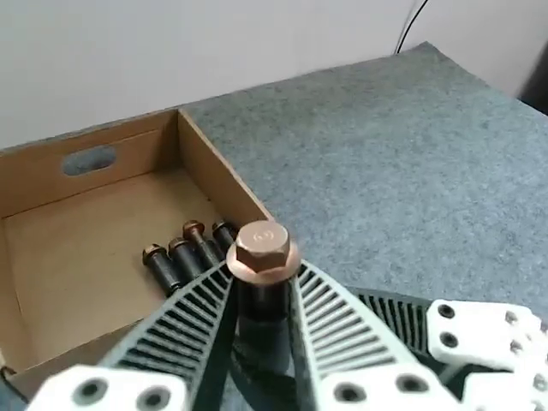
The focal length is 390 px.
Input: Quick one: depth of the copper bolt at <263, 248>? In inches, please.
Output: around 4.3 in
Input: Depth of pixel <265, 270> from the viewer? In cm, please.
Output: around 11.4 cm
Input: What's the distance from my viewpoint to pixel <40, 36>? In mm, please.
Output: around 379 mm
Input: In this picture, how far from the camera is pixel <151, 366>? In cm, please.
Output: around 8.1 cm
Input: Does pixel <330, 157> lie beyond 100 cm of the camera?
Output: no
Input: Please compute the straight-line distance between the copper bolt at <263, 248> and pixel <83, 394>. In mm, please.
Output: around 56 mm
